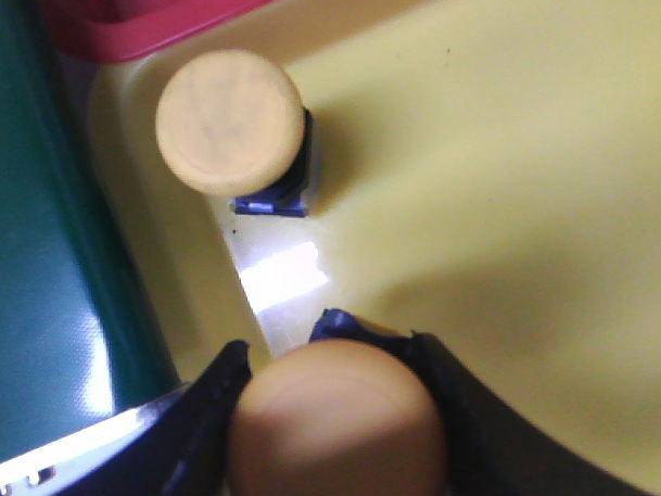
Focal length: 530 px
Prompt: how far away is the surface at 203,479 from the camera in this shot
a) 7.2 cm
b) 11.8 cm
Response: a

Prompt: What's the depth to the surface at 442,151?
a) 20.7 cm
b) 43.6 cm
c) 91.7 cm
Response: a

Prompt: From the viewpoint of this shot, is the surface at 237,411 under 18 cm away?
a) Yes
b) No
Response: a

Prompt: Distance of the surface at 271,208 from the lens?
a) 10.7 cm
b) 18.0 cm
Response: b

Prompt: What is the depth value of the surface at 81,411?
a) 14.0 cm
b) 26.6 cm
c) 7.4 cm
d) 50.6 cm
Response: a

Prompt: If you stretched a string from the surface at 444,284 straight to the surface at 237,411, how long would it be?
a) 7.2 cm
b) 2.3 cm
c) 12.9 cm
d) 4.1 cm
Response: c

